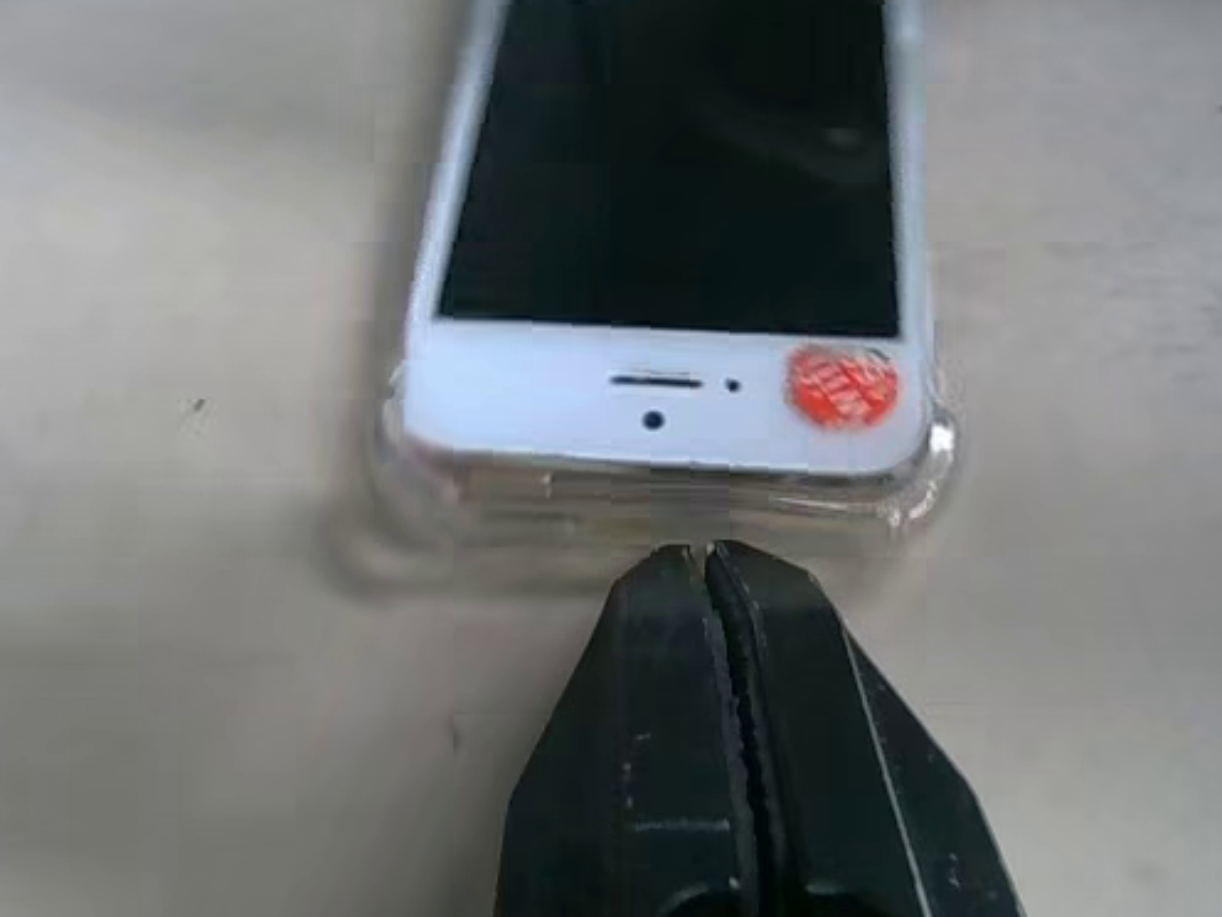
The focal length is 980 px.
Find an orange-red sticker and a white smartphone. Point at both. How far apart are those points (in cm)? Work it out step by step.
Orange-red sticker: at (843, 388), depth ~ 10.5 cm
White smartphone: at (673, 272), depth ~ 11.3 cm
Gap across the image ~ 2.3 cm
Depth gap = 11.3 - 10.5 = 0.8 cm
Straight-line distance = sqrt(gap across the image**2 + depth gap**2) = sqrt(2.3**2 + 0.8**2) = 2.4 cm
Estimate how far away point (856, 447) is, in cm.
10.2
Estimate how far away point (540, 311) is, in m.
0.11
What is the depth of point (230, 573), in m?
0.10
